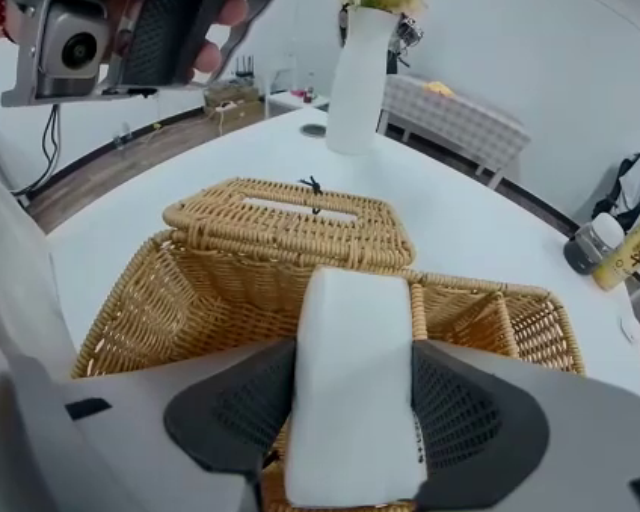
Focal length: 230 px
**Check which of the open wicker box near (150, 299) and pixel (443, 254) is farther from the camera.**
pixel (443, 254)

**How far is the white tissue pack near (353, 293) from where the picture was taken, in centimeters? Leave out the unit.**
10.6

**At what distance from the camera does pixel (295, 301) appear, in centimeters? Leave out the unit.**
16.6

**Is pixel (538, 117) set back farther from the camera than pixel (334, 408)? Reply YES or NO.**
YES.

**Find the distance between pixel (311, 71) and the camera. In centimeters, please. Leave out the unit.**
231.8

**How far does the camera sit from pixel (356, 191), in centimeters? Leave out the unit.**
32.3

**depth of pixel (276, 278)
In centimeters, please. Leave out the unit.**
14.6

